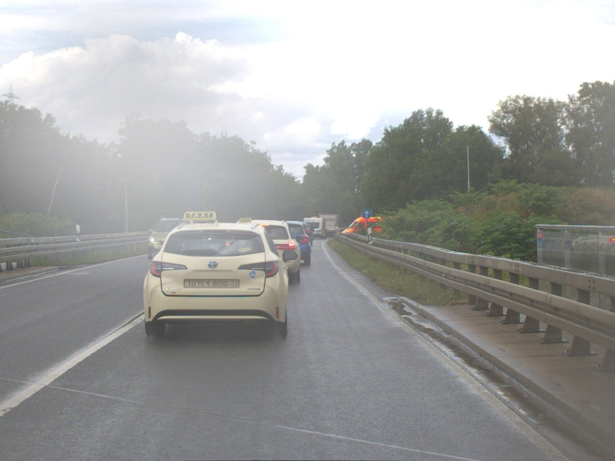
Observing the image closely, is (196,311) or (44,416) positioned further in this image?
(196,311)

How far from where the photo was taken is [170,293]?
599 inches

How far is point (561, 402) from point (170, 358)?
16.2 ft

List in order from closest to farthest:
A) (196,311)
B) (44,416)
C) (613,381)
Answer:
1. (44,416)
2. (613,381)
3. (196,311)

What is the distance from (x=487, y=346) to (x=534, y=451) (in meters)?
6.31

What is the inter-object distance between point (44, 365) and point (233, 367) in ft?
6.20

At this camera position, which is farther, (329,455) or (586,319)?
(586,319)

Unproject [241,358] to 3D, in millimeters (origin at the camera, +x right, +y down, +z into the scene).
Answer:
(-711, 1364, 14156)

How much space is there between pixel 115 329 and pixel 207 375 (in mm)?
5084

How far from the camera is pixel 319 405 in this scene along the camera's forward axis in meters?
10.5

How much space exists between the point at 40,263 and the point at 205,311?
887 inches

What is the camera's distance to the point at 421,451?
854cm

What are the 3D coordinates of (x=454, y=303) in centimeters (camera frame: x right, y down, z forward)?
(244, 121, 2193)

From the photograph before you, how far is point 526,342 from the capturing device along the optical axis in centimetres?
1479

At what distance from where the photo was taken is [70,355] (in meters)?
14.1

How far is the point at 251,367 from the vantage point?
1309 cm

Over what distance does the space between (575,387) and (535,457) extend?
2.74 m

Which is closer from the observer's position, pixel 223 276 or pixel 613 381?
pixel 613 381

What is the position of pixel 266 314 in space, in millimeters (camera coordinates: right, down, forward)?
(-473, 958, 15192)

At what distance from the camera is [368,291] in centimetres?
2691

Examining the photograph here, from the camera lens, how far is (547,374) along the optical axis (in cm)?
1209

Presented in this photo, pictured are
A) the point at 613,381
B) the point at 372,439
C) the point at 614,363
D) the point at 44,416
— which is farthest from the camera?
the point at 614,363

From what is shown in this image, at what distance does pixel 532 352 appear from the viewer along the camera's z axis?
544 inches
